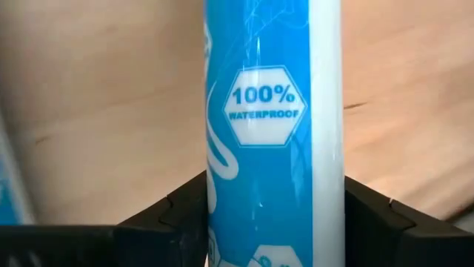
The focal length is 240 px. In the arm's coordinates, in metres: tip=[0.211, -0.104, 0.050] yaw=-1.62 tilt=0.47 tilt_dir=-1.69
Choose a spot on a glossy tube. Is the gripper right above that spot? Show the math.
Glossy tube: pixel (270, 133)
Spot straight below the gripper: (214, 135)
Error right in the picture ≈ -0.017 m (measured parallel to the ground, though from here the point appears right of the landing spot)
Error up in the picture ≈ 0.036 m
Picture right, in the arm's axes = (cos(yaw), sin(yaw)) = (cos(-1.62), sin(-1.62)) = (-0.049, -0.999)
Picture up, in the arm's axes = (-sin(yaw), cos(yaw)) = (0.999, -0.049)
Move = error right × picture right + error up × picture up = -0.017 × (-0.049, -0.999) + 0.036 × (0.999, -0.049) = (0.037, 0.015) m
Target = tip + move = (0.211, -0.104) + (0.037, 0.015) = (0.248, -0.089) m
Distance to move = √(0.037² + 0.015²) = 0.040 m
Lined up (within 0.02 m)? 0.040 ≥ 0.02, so no
